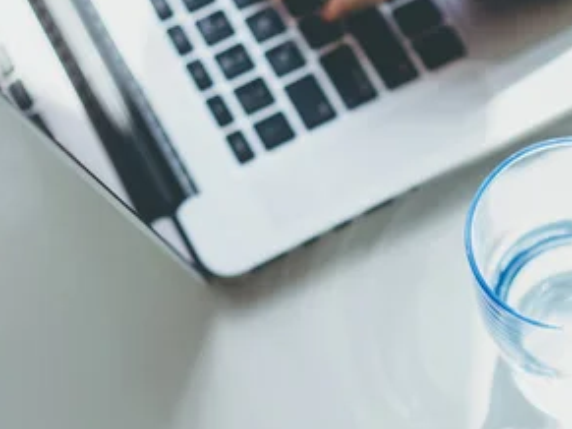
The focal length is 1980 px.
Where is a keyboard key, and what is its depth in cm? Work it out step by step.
Location: (382, 48)
Endpoints: (358, 14), (405, 83)
Apparent size = √((405 - 358)² + (83 - 14)²) = 83 px
Physical size ≈ 3.6 cm
Depth = focal length × physical size / apparent size = 1980 × 3.6 / 83 = 85.9 cm
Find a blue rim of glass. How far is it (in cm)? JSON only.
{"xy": [565, 144], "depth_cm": 79.5}
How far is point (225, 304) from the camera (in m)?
0.817
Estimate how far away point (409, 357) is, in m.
0.800
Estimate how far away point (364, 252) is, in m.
0.822
